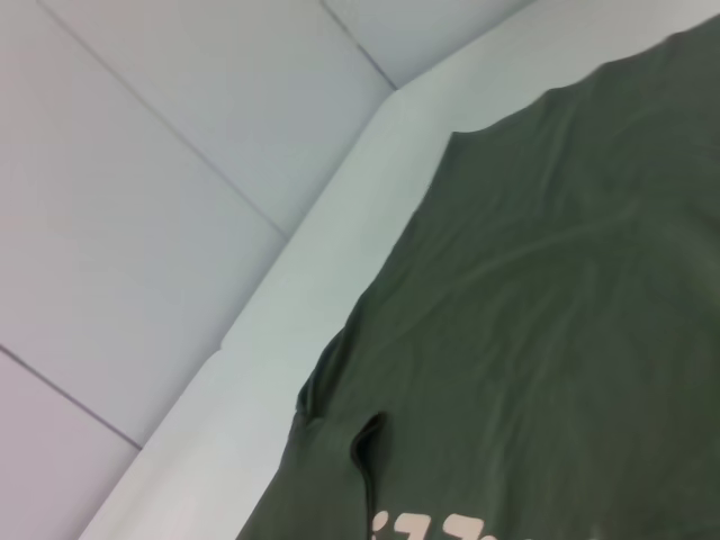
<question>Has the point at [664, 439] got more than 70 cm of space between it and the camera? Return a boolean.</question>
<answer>false</answer>
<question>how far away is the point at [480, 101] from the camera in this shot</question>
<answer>about 87.3 cm</answer>
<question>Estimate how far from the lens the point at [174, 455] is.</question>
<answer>about 79.0 cm</answer>
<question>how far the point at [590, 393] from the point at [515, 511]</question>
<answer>about 7.8 cm</answer>
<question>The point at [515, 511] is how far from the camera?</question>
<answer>about 36.3 cm</answer>
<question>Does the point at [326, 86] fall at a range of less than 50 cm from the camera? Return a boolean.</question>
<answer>false</answer>
